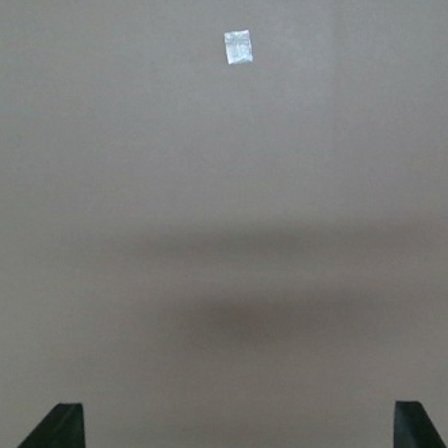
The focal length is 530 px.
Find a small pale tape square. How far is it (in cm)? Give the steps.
Position in the image: (238, 48)
Endpoints: (236, 32), (240, 64)
Size in the image = √((240 - 236)² + (64 - 32)²) = 32 px
Real size ≈ 3.0 cm
Depth = focal length · real size / size in the image = 530 · 3.0 / 32 = 49.7 cm
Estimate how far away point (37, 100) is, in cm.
50.9
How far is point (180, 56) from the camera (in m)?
0.500
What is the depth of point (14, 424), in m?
0.576
